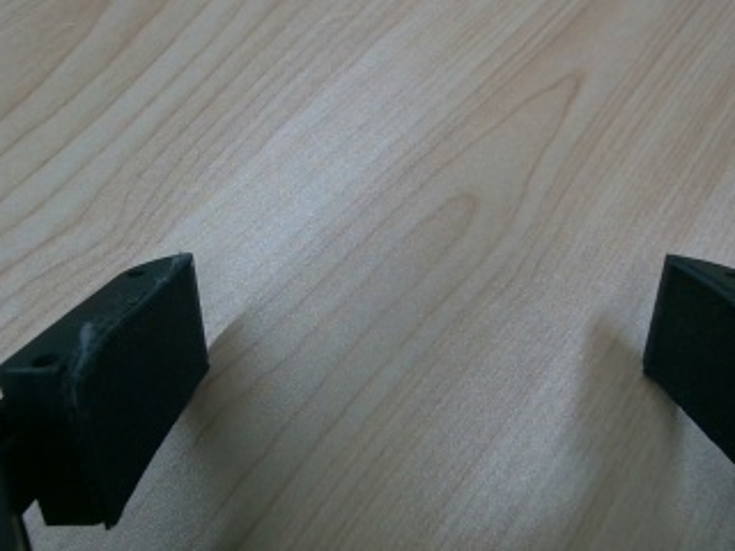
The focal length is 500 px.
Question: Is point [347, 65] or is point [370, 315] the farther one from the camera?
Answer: Point [347, 65] is the more distant one.

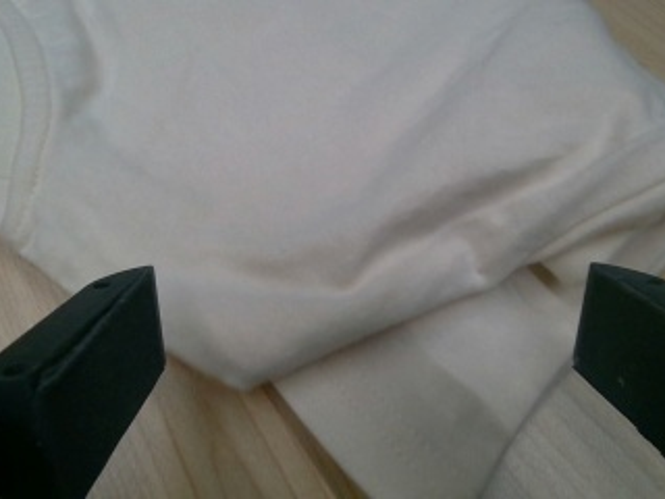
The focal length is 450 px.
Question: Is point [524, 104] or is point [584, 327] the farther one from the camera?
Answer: Point [524, 104] is the more distant one.

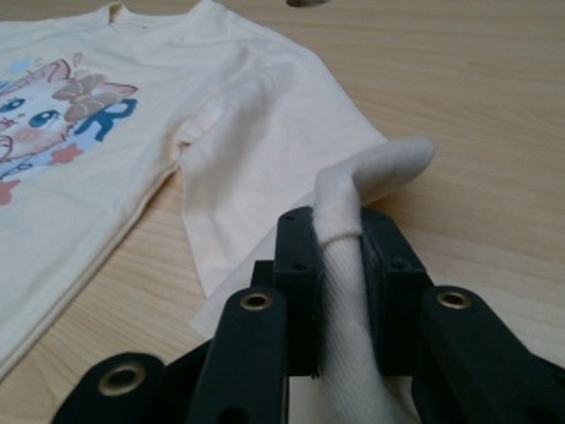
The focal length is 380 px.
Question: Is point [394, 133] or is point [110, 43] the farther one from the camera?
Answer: Point [110, 43] is the more distant one.

